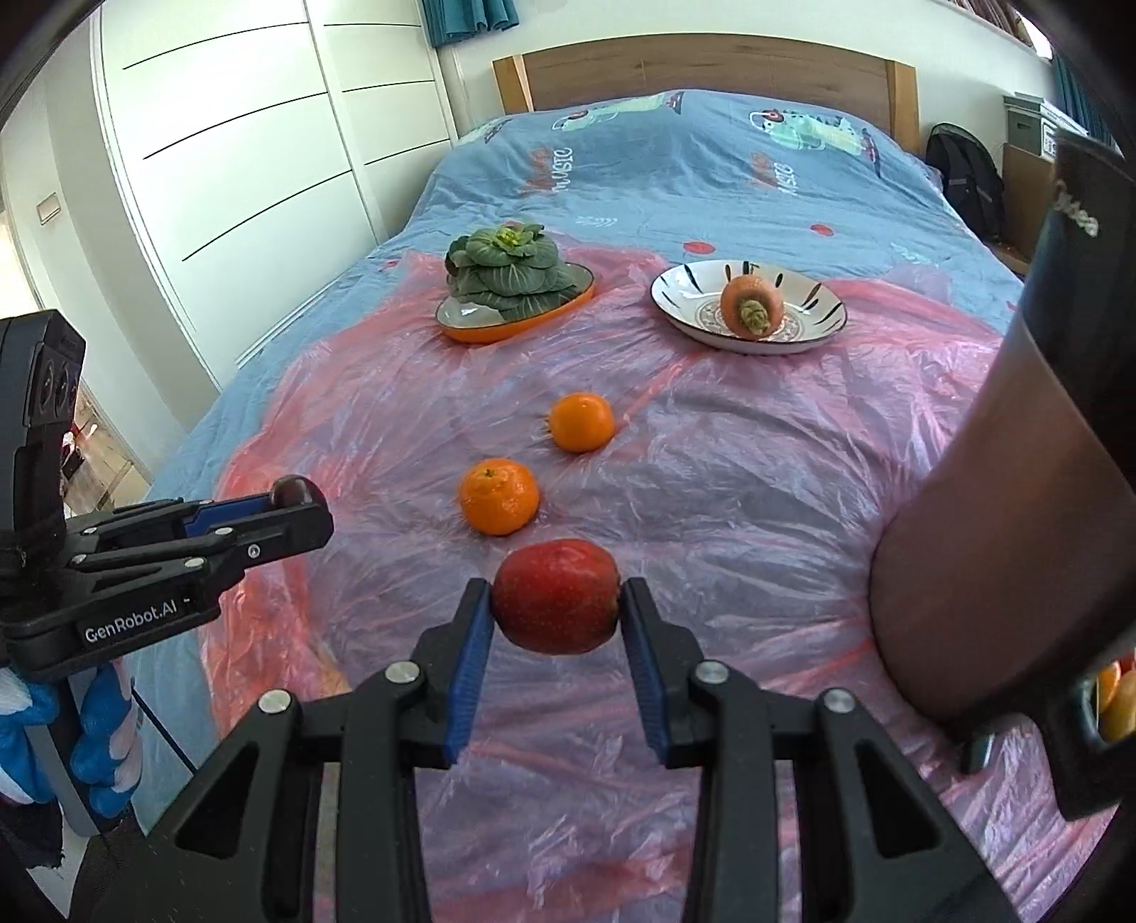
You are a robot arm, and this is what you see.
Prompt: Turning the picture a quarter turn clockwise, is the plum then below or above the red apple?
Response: above

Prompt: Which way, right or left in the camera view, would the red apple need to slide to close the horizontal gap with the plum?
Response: left

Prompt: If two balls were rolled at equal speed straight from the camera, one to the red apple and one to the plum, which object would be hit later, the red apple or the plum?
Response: the plum

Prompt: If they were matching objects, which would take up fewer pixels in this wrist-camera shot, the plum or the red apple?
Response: the plum

